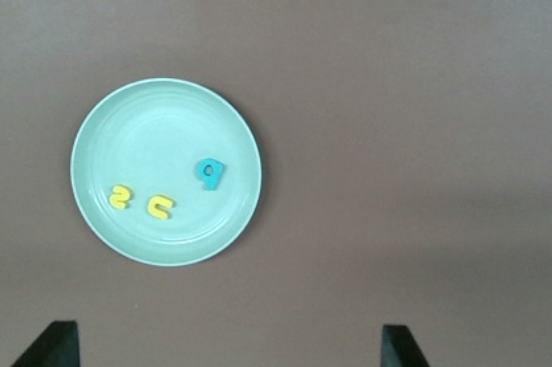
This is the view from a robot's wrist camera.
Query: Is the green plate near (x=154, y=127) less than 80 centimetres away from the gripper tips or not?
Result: yes
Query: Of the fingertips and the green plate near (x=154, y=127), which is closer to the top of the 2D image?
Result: the green plate near (x=154, y=127)
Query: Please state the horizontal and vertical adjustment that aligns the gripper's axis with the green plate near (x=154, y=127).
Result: left 10.6 centimetres, up 3.8 centimetres
